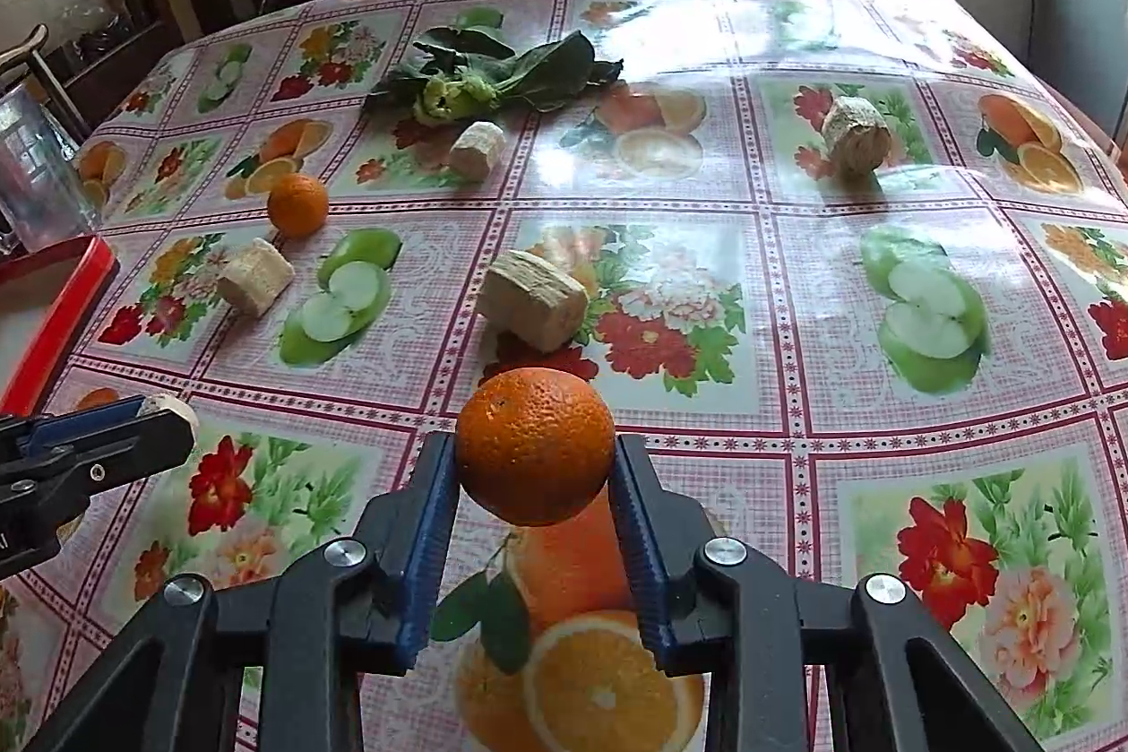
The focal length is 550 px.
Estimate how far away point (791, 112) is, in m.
0.27
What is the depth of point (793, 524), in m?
0.14
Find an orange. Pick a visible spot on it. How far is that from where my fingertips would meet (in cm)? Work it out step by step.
Where the fingertips would meet: at (533, 457), depth ≈ 12.9 cm
Orange: at (538, 431), depth ≈ 10.5 cm
Forward = object depth - fingertip depth = 10.5 - 12.9 = -2.4 cm
Right of the fingertips ≈ 0.1 cm
Down from the fingertips ≈ -1.2 cm
Distance = √(forward² + right² + down²) = √((-2.4)² + 0.1² + (-1.2)²) = 2.7 cm
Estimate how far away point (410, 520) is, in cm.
8.6
